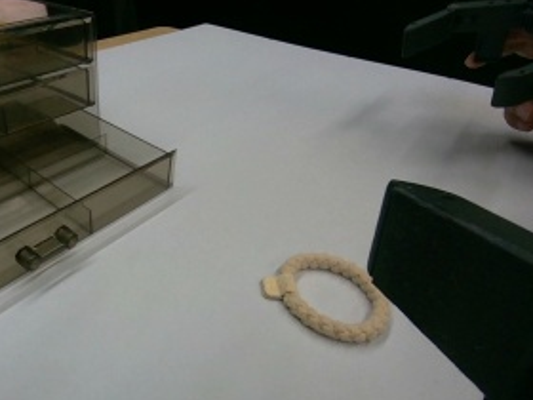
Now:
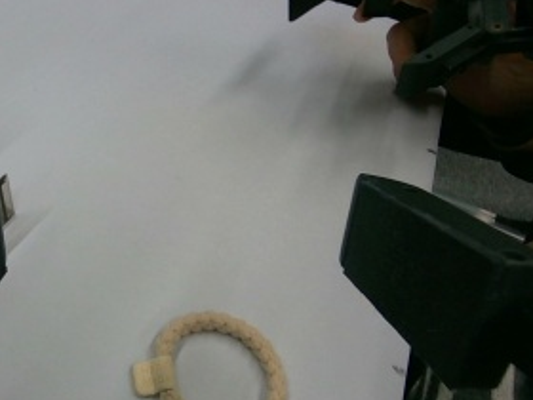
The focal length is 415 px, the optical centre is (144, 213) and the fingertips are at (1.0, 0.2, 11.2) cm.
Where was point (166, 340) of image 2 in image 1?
[290, 264]
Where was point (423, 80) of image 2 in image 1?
[517, 92]
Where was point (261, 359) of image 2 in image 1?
[367, 290]
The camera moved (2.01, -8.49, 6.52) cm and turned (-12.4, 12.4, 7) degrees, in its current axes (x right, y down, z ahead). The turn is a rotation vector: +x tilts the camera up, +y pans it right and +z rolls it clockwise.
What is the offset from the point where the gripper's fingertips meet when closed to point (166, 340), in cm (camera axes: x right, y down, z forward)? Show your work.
Match in image 1: (290, 264)
Lens distortion: small
Corrected for the turn = (290, 264) rotated by (12.4, -12.4, -7) degrees = (194, 161)
Shift in y = 161 - 340 = -179 px
Pixels from centre = 161 - 213 = -52 px
Depth = (focal length · move down - pixels from centre · move ahead) / shift = (415 · (-8.49) - (-52) · 6.52) / (-179) = (-3523.35 - (-339.04)) / (-179) = -3184.31 / (-179) = 17.8 cm
Right of the camera = (x - centre x) · depth / focal length = (166 - 144) · 17.8 / 415 = 0.9 cm
Down from the camera = (y - centre y) · depth / focal length = (340 - 213) · 17.8 / 415 = 5.4 cm
Offset = (right, down, depth) - fingertips = (0.9, 5.4, 17.8) - (1.0, 0.2, 11.2) = (-0.1, 5.2, 6.6) cm
Would the fingertips close on that exact spot? no
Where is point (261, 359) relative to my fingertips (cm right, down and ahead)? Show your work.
Match in image 1: (367, 290)
Lens distortion: small
Corrected for the turn = (367, 290) rotated by (12.4, -12.4, -7) degrees = (262, 177)
Shift in y = 177 - 359 = -182 px
Pixels from centre = 177 - 213 = -36 px
Depth = (focal length · move down - pixels from centre · move ahead) / shift = (415 · (-8.49) - (-36) · 6.52) / (-182) = (-3523.35 - (-234.72)) / (-182) = -3288.63 / (-182) = 18.1 cm
Right of the camera = (x - centre x) · depth / focal length = (261 - 144) · 18.1 / 415 = 5.1 cm
Down from the camera = (y - centre y) · depth / focal length = (359 - 213) · 18.1 / 415 = 6.4 cm
Offset = (right, down, depth) - fingertips = (5.1, 6.4, 18.1) - (1.0, 0.2, 11.2) = (4.1, 6.2, 6.9) cm
Would the fingertips close on that exact spot? no
